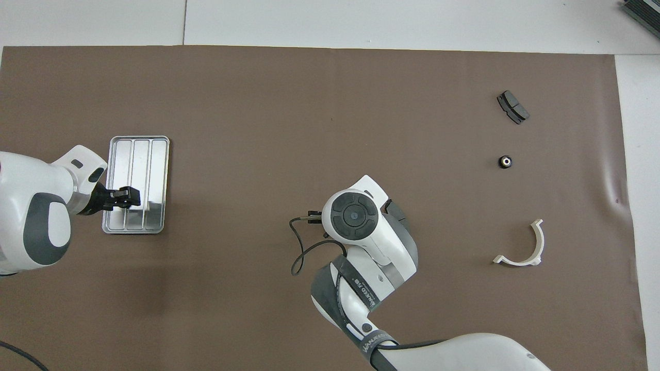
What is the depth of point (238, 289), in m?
0.849
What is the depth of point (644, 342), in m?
0.830
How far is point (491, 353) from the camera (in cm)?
38.2
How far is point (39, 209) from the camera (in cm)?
53.0
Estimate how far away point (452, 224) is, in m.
0.869
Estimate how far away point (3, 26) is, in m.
0.943
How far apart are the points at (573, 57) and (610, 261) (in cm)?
52.8
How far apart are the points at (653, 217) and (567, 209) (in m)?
0.215
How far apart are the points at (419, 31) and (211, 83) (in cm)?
56.4
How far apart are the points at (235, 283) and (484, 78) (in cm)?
81.9
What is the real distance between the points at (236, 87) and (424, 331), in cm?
76.4
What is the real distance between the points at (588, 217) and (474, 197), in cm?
28.1
